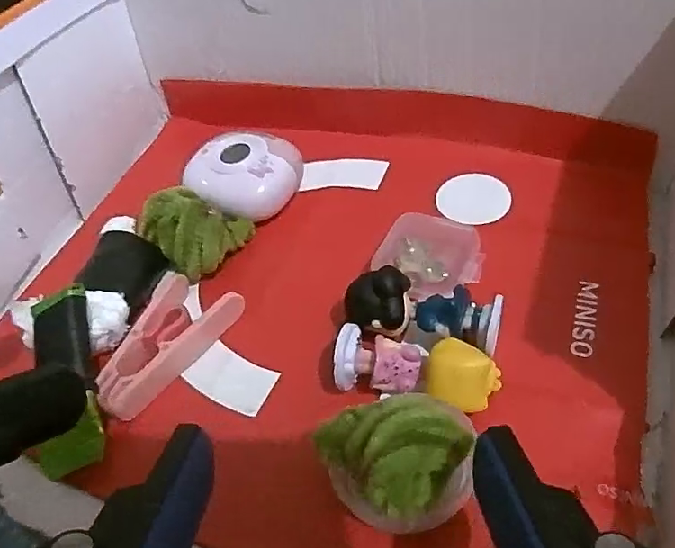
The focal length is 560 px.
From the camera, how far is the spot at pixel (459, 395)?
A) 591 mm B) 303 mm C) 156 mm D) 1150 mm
C

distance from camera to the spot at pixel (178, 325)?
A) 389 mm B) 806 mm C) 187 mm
C

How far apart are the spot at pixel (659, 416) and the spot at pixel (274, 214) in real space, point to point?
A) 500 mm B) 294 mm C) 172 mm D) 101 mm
C

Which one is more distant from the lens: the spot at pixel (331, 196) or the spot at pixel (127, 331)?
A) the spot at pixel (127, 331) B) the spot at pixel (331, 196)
B

